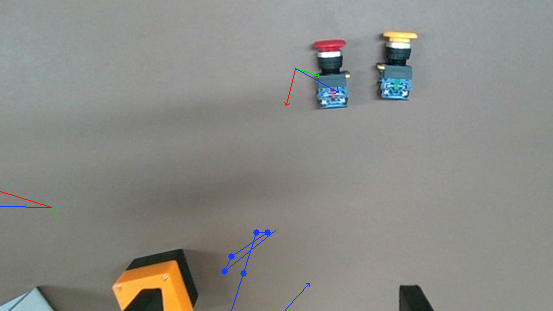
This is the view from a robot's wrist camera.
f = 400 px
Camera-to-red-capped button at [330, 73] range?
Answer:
~469 millimeters
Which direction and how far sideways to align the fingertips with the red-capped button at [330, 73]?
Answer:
41 millimeters right
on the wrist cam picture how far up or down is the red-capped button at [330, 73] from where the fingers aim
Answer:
111 millimeters up
